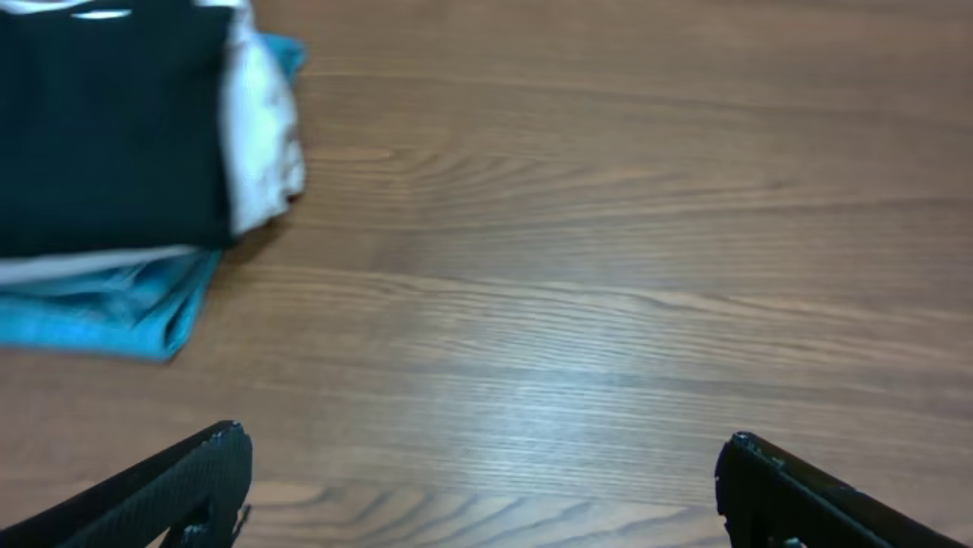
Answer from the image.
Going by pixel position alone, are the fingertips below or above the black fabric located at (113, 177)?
In the camera image, the fingertips are below the black fabric located at (113, 177).
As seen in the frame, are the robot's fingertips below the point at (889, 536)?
No.
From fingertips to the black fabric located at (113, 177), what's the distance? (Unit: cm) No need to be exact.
30 cm, roughly.
